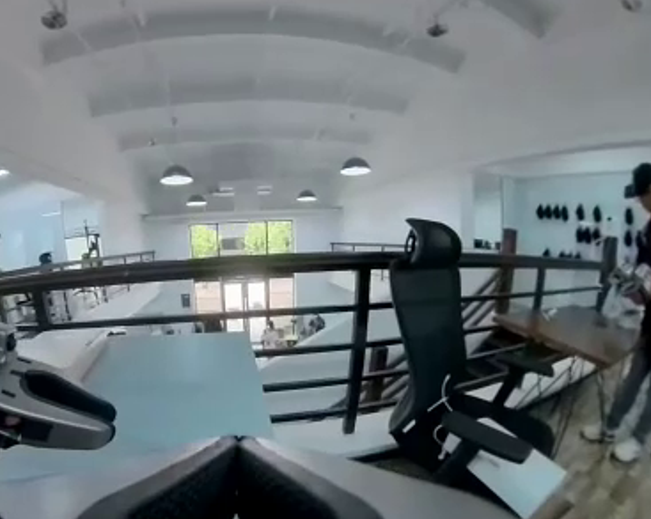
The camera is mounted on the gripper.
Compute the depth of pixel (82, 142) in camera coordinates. 311.7 cm
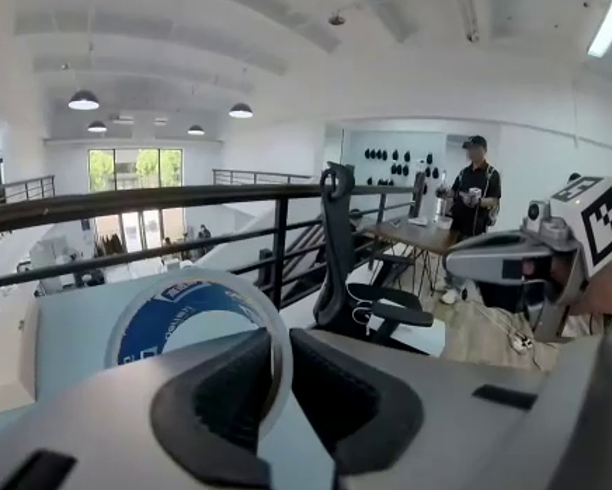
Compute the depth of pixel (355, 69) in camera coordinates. 329.7 cm
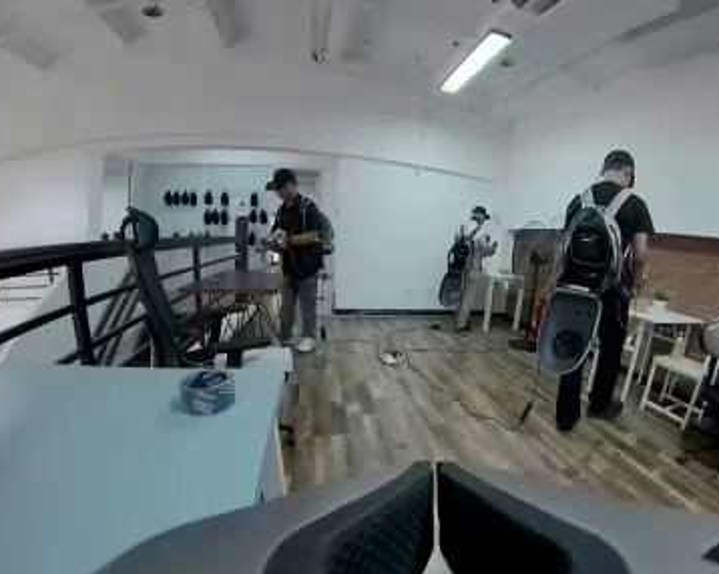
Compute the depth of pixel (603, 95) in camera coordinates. 237.9 cm
